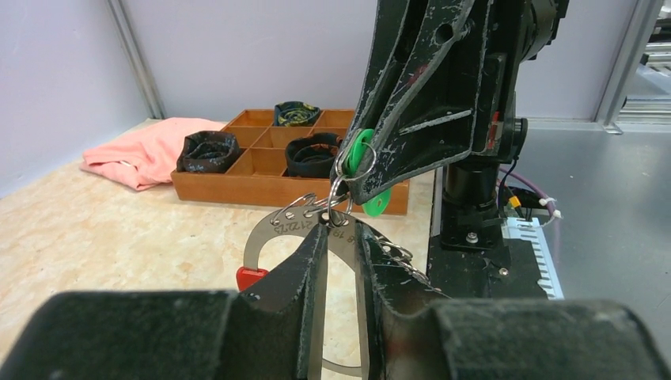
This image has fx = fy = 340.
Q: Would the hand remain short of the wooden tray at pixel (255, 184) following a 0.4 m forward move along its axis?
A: No
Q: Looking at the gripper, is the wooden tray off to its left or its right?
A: left
